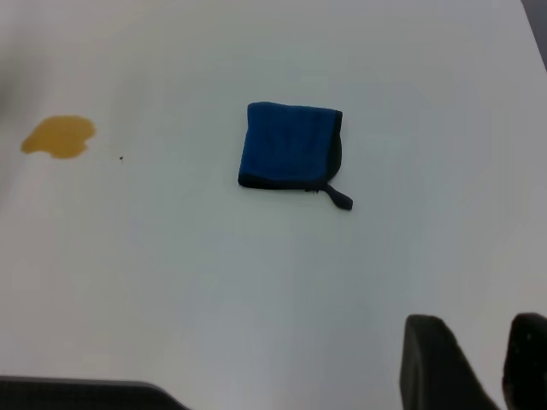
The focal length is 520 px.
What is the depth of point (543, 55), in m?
0.679
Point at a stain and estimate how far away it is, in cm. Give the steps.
Location: (60, 136)
Endpoints: (28, 137), (91, 137)
Apparent size = 91 − 28 = 63 px
True size ≈ 7.0 cm
Depth = focal length × true size / apparent size = 520 × 7.0 / 63 = 57.8 cm
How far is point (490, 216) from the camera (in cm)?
54.6
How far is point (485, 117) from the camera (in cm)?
61.9
